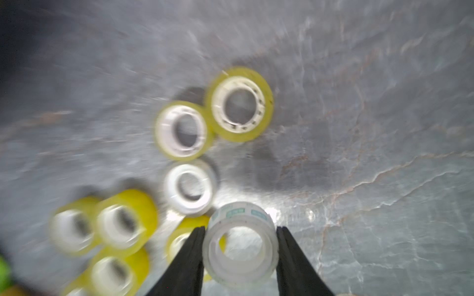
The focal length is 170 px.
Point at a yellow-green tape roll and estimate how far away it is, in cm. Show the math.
Pixel: (239, 78)
Edges: (209, 114), (272, 94)
Apparent span = sqrt((272 - 209)**2 + (114 - 94)**2) = 66 px
Physical span ~ 4.8 cm
Depth = focal length * physical span / apparent span = 170 * 4.8 / 66 = 12.4 cm
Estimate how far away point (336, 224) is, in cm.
14.0
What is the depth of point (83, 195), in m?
0.17
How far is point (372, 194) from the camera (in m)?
0.13
